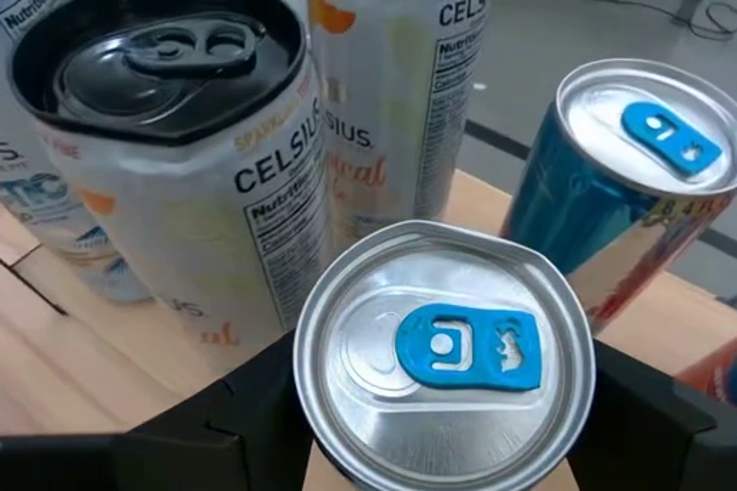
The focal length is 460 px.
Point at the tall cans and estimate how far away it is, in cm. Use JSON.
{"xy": [183, 169], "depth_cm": 8.6}
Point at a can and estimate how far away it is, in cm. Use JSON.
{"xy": [442, 367], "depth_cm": 8.1}
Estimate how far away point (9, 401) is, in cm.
24.9
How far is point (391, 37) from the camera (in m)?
0.129
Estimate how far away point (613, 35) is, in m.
1.992
